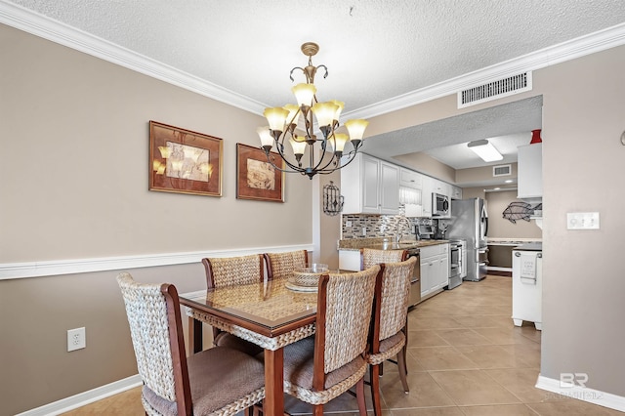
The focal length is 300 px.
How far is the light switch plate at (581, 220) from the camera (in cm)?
203.7
